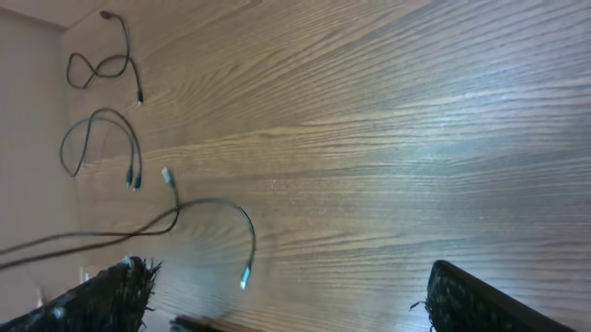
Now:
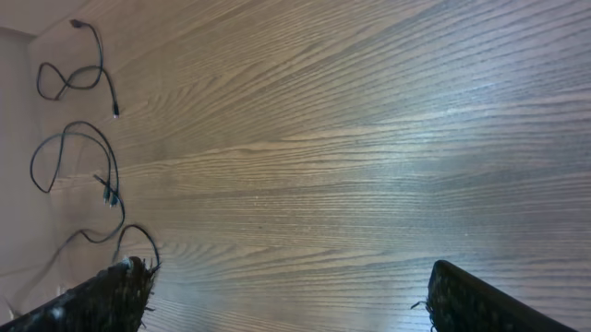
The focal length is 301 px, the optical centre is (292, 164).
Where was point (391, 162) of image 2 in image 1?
[407, 146]
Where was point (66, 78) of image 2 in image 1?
[95, 67]
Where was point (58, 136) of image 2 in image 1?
[85, 121]
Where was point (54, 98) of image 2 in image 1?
[82, 86]
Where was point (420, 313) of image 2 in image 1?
hidden
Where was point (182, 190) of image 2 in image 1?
[202, 174]
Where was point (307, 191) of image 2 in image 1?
[324, 174]
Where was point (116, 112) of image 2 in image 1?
[141, 99]
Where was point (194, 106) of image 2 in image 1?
[216, 93]
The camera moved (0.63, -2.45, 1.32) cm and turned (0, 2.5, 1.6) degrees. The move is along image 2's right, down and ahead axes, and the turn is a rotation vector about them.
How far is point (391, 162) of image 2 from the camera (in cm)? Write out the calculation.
Match in image 1: (407, 146)
Lens distortion: small
With the camera's turn undone = (407, 146) rotated by (0, -2.5, -1.6) degrees = (392, 143)
Parallax in y = 143 - 162 = -19 px
Pixels from centre = 143 - 164 = -21 px
Depth = (focal length * move down - pixels from centre * move ahead) / parallax = (301 * (-2.45) - (-21) * 1.32) / (-19) = (-737.45 - (-27.72)) / (-19) = -709.73 / (-19) = 37.4 cm
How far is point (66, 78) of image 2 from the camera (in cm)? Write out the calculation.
Match in image 1: (95, 67)
Lens distortion: small
With the camera's turn undone = (95, 67) rotated by (0, -2.5, -1.6) degrees = (73, 70)
Parallax in y = 70 - 78 = -8 px, too small to triangulate
Estimated depth ~ 72.7 cm
